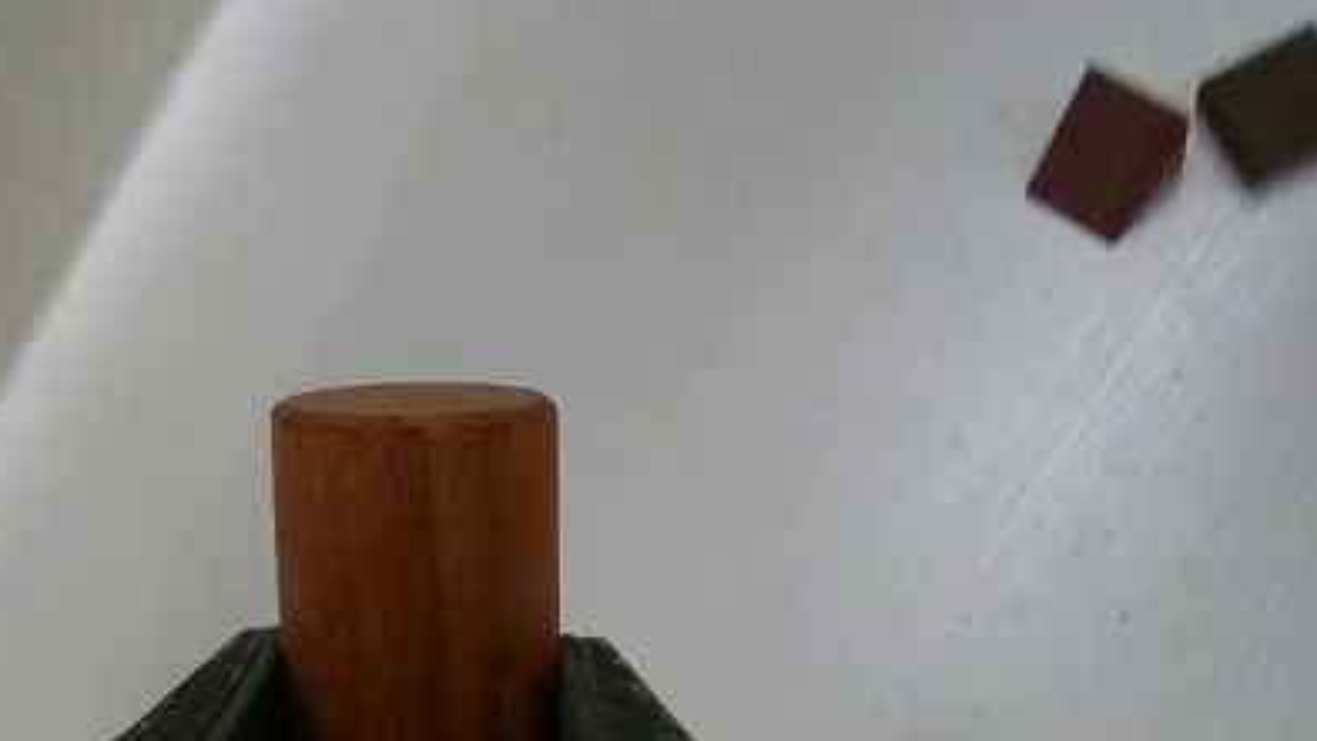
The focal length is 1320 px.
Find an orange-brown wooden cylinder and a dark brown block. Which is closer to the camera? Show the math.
Orange-brown wooden cylinder: pixel (413, 487), depth ≈ 12.5 cm
Dark brown block: pixel (1285, 108), depth ≈ 32.6 cm
Compare the depths: 12.5 < 32.6
Closer: orange-brown wooden cylinder
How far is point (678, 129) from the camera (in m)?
0.411
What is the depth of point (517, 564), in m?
0.131
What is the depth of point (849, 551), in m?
0.371
